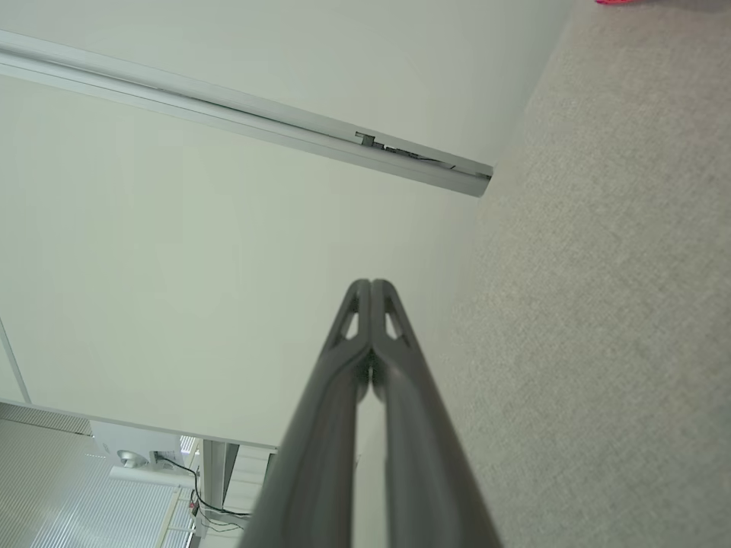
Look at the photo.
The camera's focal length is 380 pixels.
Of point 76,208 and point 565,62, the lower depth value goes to point 565,62.
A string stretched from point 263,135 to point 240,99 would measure 67 mm.
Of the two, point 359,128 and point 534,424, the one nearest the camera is point 534,424.
